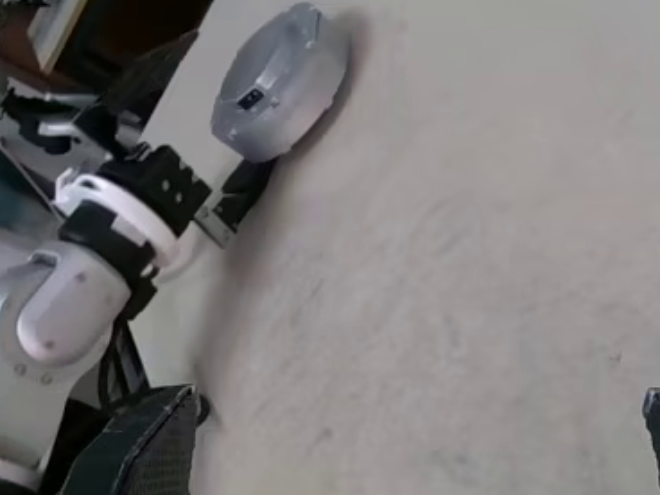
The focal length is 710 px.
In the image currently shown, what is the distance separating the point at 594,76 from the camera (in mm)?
242

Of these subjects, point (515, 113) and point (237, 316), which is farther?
point (237, 316)

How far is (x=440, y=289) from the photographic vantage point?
0.26 m

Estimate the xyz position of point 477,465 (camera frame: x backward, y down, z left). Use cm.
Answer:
(-21.1, 6.7, -4.5)

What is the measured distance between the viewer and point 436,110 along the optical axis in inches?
12.15

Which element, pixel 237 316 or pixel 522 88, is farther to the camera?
pixel 237 316

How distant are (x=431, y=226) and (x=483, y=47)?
82 millimetres

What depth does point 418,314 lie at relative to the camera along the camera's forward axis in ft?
0.86

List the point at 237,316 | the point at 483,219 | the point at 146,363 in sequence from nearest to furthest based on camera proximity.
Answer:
the point at 483,219
the point at 237,316
the point at 146,363

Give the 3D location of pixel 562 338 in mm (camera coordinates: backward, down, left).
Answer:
(-207, 27, -69)

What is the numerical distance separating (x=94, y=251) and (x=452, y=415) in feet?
0.69

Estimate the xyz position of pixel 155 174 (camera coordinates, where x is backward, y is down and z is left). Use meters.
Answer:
(-0.371, -0.037, 0.090)

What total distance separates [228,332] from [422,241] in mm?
137

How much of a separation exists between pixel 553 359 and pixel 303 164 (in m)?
0.21

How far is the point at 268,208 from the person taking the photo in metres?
0.39

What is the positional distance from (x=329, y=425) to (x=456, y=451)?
0.225ft

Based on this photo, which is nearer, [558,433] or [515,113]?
[558,433]

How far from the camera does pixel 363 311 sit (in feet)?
0.94

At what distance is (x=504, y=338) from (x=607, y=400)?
4.3 cm

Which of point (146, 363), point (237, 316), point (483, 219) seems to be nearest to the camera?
point (483, 219)

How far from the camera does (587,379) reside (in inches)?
7.67

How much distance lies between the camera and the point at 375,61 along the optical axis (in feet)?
1.21

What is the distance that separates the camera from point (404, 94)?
33.5 centimetres
